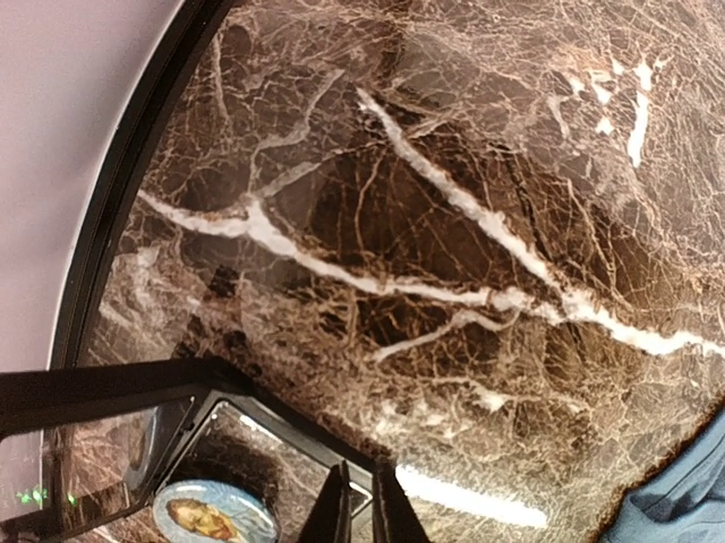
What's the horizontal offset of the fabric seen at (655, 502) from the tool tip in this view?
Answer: My estimate is 5.2 in to the right.
